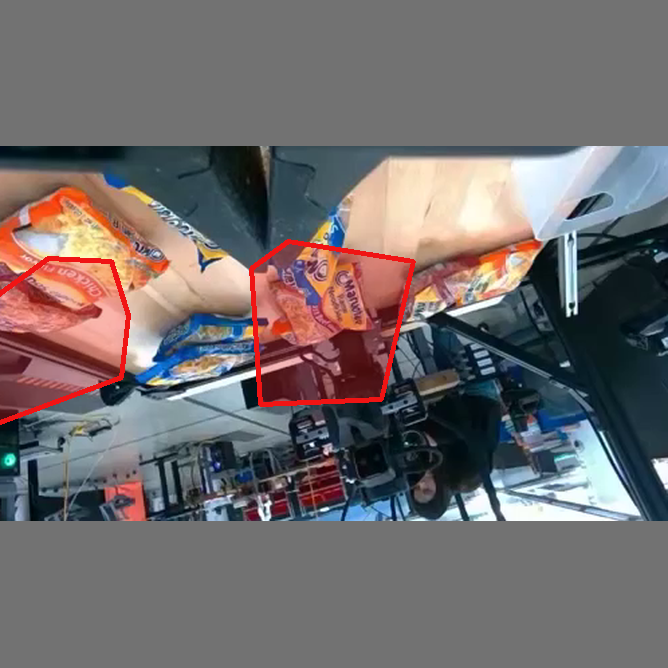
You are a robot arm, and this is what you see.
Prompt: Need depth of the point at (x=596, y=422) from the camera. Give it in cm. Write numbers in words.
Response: seventy-one centimetres

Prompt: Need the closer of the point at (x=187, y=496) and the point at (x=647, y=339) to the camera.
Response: the point at (x=647, y=339)

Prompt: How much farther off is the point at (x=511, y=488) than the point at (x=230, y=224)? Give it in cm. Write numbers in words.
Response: four hundred thirty-seven centimetres

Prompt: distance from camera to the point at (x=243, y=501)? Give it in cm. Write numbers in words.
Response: five hundred six centimetres

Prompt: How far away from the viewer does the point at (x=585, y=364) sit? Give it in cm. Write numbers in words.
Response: seventy-one centimetres

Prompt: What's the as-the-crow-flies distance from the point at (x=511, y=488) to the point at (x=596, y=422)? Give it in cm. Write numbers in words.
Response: four hundred twenty-one centimetres

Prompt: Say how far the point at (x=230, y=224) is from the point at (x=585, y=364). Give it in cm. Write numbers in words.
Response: seventy-six centimetres

